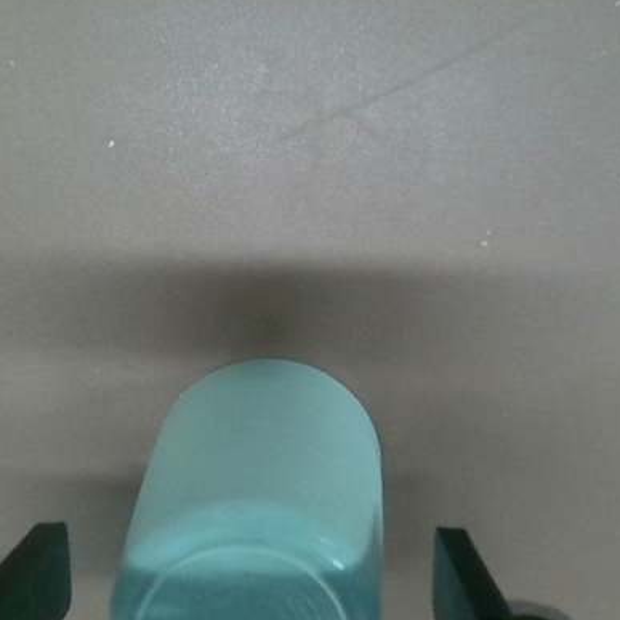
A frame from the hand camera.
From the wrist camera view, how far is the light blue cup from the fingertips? ~1.9 inches.
